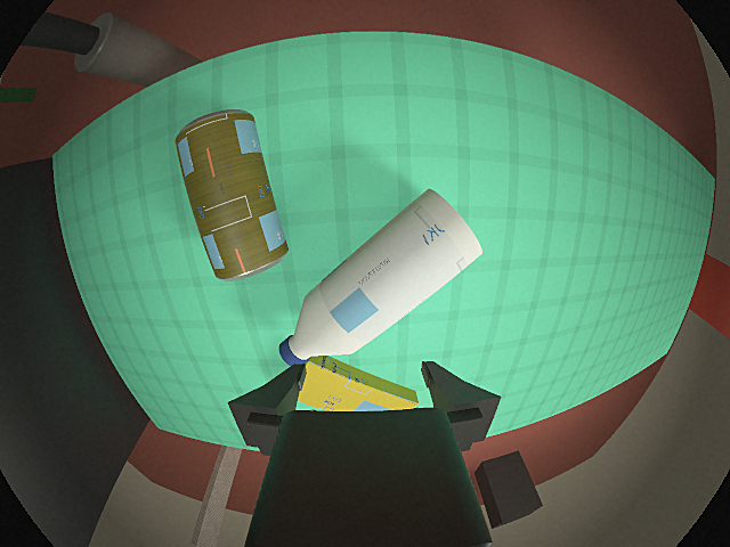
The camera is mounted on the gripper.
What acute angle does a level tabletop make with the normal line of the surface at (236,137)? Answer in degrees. 37°.
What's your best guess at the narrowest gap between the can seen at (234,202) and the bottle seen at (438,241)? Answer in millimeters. 36 millimeters.
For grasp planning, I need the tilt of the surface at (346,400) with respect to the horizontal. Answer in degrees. 0°.
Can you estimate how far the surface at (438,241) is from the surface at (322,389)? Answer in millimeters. 209 millimeters.
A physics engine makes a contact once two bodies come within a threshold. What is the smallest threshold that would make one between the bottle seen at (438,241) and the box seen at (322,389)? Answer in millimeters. 9 millimeters.
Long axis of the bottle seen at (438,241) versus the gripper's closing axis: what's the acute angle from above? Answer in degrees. 41°.
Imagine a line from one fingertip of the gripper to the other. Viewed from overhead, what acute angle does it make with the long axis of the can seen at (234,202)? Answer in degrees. 79°.
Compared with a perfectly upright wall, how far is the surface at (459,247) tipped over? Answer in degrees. 83°.
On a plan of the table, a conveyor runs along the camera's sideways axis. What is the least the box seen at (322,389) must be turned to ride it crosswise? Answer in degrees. 53°.
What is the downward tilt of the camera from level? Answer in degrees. 67°.
